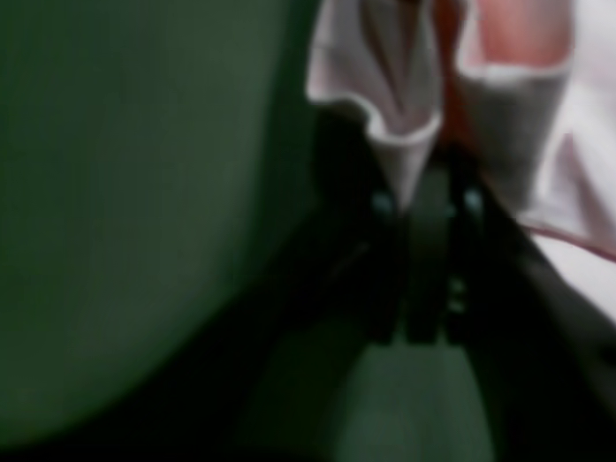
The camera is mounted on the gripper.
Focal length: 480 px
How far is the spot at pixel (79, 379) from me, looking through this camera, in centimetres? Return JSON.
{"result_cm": 13.3}

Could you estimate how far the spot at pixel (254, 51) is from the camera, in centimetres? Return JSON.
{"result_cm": 12.4}

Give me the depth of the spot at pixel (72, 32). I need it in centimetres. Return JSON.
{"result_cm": 12.0}

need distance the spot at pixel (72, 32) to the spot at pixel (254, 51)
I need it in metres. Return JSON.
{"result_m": 0.040}

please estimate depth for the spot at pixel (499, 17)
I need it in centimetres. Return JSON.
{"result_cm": 10.9}

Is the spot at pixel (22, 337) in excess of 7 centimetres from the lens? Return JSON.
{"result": true}

